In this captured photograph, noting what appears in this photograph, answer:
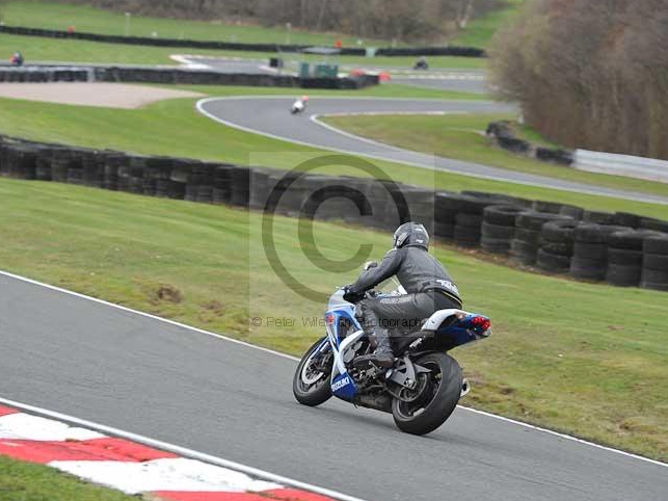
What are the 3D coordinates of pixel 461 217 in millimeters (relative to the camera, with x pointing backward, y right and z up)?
(-19278, 2244, 575)

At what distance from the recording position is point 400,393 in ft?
27.9

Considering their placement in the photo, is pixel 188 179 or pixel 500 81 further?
pixel 500 81

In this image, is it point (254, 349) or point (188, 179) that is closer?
point (254, 349)

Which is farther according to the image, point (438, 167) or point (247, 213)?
point (438, 167)

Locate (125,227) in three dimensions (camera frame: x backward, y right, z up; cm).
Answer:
(-1646, -312, 35)

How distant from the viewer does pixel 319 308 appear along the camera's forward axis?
13.2 m

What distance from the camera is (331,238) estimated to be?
17953 mm

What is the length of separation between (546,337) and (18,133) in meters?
24.7

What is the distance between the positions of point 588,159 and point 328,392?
31.7m

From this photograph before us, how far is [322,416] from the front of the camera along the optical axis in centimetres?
871

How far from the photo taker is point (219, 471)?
6552mm

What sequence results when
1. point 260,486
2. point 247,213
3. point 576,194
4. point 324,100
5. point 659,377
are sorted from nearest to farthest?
point 260,486
point 659,377
point 247,213
point 576,194
point 324,100

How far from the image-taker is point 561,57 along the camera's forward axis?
45.9 m

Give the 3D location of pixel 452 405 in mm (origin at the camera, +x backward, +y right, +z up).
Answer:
(-8079, 871, -1142)

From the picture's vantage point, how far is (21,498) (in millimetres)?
5495

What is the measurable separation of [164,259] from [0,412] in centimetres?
697

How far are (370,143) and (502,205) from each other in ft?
68.4

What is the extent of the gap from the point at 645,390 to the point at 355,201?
10787 millimetres

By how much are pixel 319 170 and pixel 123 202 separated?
12.9m

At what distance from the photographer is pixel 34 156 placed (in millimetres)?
23050

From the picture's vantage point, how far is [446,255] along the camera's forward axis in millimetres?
18363

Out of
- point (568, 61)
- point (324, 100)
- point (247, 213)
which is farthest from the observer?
point (324, 100)
